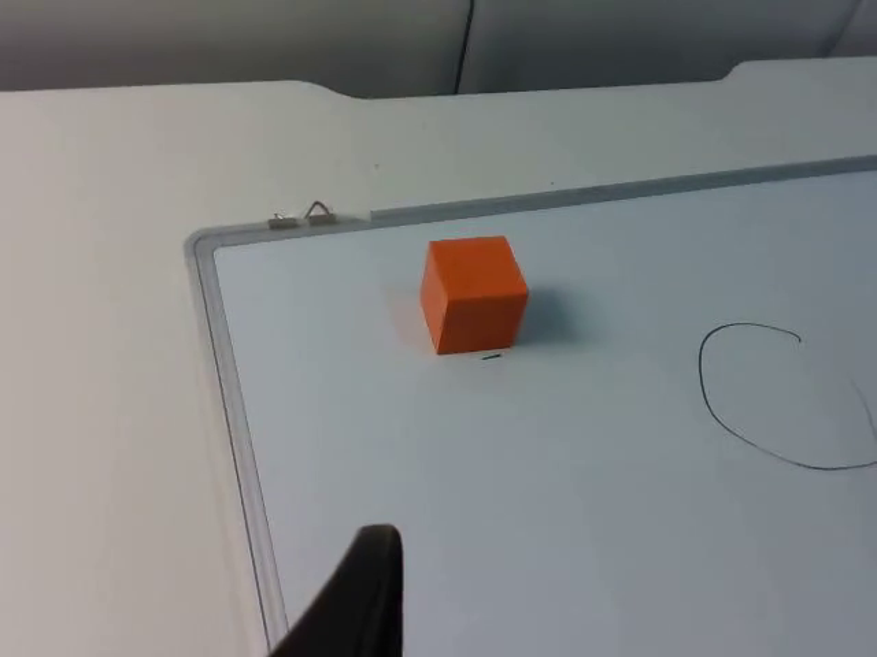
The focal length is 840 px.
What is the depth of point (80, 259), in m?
0.524
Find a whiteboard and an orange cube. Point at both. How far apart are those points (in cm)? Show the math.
Whiteboard: at (565, 486), depth: about 46.1 cm
Orange cube: at (473, 290), depth: about 47.2 cm
Offset across the image: about 11.9 cm
Depth offset = 47.2 - 46.1 = 1.1 cm
Straight-line distance = sqrt(offset across the image^2 + depth offset^2) = sqrt(11.9^2 + 1.1^2) = 12.0 cm
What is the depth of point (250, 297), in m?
0.517
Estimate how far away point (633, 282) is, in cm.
57.2
